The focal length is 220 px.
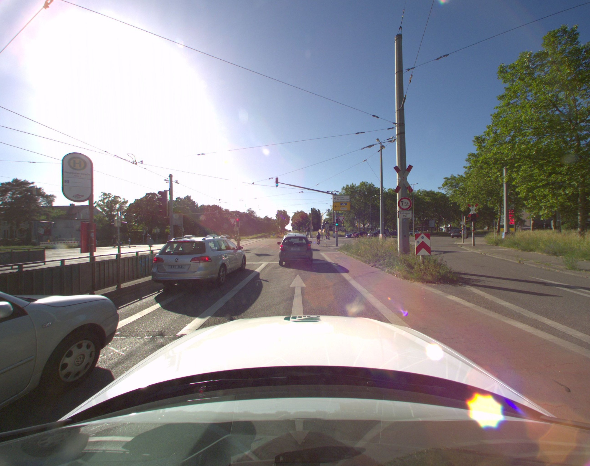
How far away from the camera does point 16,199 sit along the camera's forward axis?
52791mm

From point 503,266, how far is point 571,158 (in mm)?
12515

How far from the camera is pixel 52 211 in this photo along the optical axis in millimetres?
65004

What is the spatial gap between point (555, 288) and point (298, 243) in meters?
9.06

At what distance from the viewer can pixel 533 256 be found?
12.0 m

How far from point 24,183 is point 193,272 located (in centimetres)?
9325

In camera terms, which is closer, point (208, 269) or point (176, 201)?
point (208, 269)

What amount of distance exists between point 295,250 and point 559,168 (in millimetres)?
21438

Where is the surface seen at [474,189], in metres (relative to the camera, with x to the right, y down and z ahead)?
(25.78, -6.07, 32.53)

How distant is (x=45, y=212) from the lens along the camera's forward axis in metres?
57.4

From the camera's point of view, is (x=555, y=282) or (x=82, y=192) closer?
(x=82, y=192)

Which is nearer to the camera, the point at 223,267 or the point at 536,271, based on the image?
the point at 223,267

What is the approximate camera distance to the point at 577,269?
8155 millimetres

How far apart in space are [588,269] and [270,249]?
19772 millimetres

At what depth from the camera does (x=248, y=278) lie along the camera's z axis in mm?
7747

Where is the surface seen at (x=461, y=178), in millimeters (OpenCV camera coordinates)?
(29321, -9431, 39812)

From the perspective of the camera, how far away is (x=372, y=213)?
6756cm

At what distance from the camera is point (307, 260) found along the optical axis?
402 inches

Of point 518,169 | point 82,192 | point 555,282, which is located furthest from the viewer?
point 518,169

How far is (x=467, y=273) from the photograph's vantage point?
8.28m

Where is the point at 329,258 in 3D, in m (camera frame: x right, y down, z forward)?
(1.88, 1.61, 13.61)

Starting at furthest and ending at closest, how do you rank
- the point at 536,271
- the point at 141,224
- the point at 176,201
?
the point at 141,224 > the point at 176,201 > the point at 536,271

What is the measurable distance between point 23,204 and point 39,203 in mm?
3305
